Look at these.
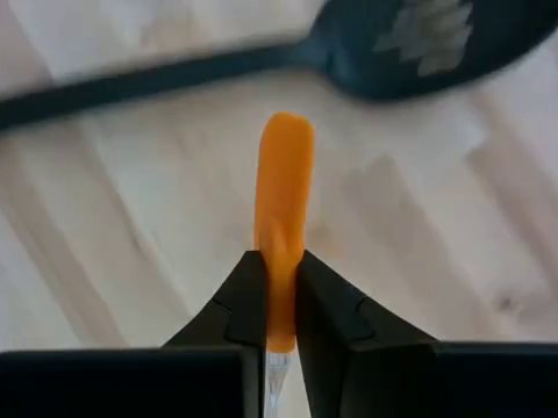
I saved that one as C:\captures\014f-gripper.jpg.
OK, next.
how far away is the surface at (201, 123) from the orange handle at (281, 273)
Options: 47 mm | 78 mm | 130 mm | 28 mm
130 mm
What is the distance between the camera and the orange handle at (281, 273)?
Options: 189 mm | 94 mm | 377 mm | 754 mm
94 mm
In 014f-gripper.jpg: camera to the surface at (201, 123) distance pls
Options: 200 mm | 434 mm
200 mm
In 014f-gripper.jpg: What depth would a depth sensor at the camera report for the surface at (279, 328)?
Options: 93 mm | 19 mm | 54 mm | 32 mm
93 mm
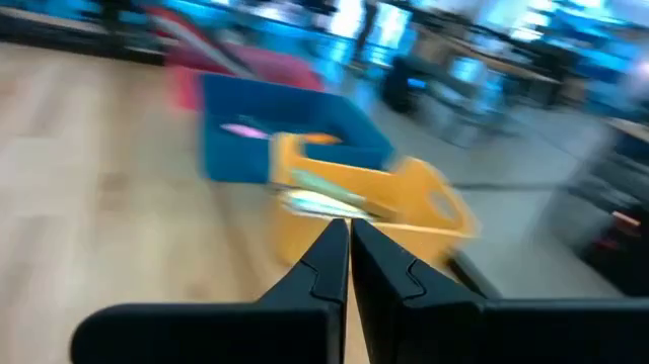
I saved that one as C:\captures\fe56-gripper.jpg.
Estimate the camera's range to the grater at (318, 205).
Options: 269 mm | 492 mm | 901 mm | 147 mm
269 mm
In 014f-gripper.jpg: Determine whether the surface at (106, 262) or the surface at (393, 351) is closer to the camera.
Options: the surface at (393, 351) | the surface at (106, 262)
the surface at (393, 351)
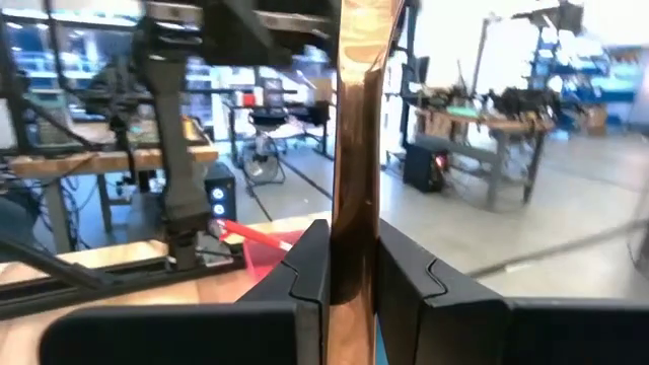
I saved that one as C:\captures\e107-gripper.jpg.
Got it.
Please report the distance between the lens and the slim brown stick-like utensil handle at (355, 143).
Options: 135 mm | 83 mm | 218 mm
83 mm
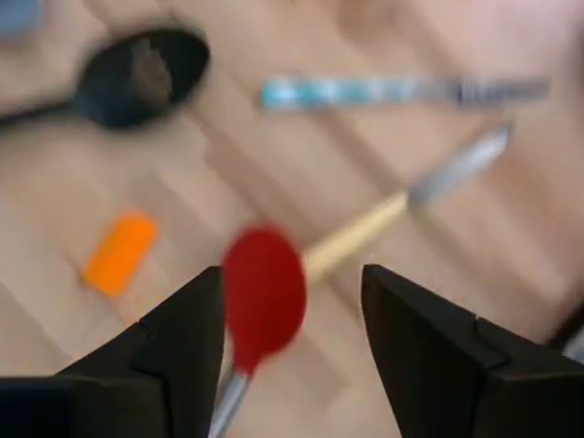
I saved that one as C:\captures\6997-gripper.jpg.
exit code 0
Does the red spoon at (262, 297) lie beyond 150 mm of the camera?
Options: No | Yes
Yes
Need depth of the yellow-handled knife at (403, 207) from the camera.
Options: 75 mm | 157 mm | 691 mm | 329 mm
329 mm
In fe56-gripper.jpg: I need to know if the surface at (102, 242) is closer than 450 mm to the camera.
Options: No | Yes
Yes
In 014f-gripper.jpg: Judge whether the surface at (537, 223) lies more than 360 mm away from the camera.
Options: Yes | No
No
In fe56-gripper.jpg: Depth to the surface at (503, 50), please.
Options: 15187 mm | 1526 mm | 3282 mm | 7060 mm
3282 mm
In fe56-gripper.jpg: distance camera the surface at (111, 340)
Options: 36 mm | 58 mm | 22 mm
36 mm
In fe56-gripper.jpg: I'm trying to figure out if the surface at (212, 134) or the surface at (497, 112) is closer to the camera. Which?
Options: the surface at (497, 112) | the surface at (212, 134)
the surface at (212, 134)
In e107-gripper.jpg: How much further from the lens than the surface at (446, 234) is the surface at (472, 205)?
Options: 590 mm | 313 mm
590 mm
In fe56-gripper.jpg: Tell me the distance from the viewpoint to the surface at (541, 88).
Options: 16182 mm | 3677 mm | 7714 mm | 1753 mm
3677 mm
